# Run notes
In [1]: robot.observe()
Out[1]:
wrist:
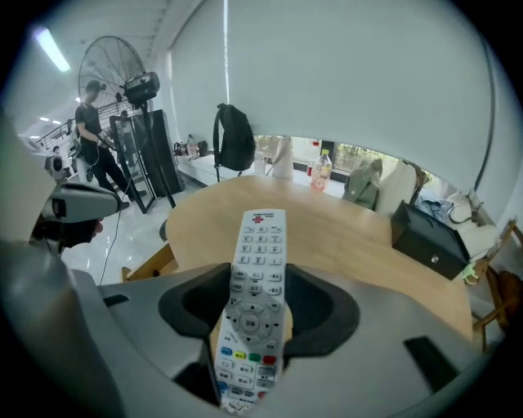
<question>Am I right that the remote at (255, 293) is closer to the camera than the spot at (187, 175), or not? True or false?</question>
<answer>true</answer>
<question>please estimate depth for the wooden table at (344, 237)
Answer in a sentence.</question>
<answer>The distance between the lens and the wooden table at (344, 237) is 10.4 in.</answer>
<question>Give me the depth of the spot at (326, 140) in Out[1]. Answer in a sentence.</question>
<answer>The depth of the spot at (326, 140) in Out[1] is 23.4 in.</answer>
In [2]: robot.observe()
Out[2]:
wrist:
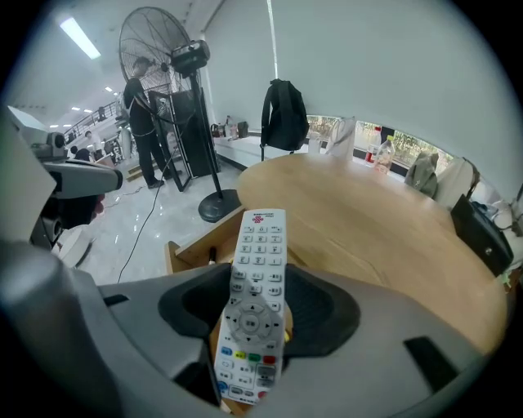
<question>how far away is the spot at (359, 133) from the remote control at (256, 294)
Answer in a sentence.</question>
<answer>A string stretched from the remote control at (256, 294) to the spot at (359, 133) would measure 42.2 in.</answer>
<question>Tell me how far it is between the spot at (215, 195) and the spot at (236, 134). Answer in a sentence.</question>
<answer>The 3D distance between the spot at (215, 195) and the spot at (236, 134) comes to 37.6 in.</answer>
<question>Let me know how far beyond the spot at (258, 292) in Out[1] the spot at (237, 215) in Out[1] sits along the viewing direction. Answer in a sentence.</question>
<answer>The depth offset of the spot at (237, 215) in Out[1] relative to the spot at (258, 292) in Out[1] is 10.5 in.</answer>
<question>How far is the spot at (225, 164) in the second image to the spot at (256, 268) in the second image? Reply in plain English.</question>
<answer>Straight-line distance, the spot at (225, 164) in the second image to the spot at (256, 268) in the second image: 77.4 in.</answer>
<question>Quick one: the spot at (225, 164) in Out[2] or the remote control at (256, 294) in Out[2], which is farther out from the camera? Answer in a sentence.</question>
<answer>Between the remote control at (256, 294) in Out[2] and the spot at (225, 164) in Out[2], the greater distance from the camera belongs to the spot at (225, 164) in Out[2].</answer>
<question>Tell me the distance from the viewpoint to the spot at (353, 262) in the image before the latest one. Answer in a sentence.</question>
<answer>The spot at (353, 262) in the image before the latest one sits 8.1 in from the camera.</answer>
